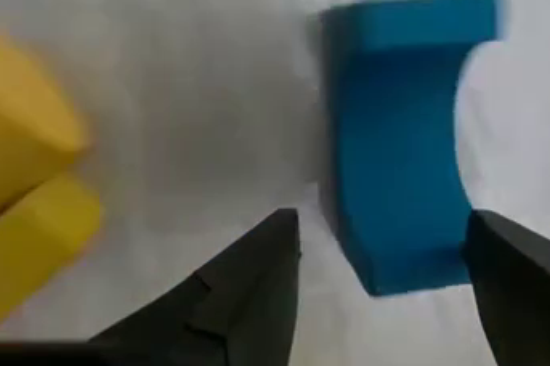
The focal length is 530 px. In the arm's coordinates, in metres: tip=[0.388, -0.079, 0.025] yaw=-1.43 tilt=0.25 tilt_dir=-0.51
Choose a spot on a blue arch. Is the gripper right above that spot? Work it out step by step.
Blue arch: at (403, 138)
Going straight down, the gripper lands at: (370, 222)
Error right in the picture ≈ 0.010 m
Error up in the picture ≈ 0.018 m
Picture right, in the arm's axes = (cos(yaw), sin(yaw)) = (cos(-1.43), sin(-1.43)) = (0.140, -0.990)
Picture up, in the arm's axes = (-sin(yaw), cos(yaw)) = (0.990, 0.140)
Move = error right × picture right + error up × picture up = 0.010 × (0.140, -0.990) + 0.018 × (0.990, 0.140) = (0.019, -0.007) m
Target = tip + move = (0.388, -0.079) + (0.019, -0.007) = (0.407, -0.086) m
Distance to move = √(0.019² + (-0.007)²) = 0.02025 m
Lined up (within 0.02 m)? 0.02025 ≥ 0.02, so no
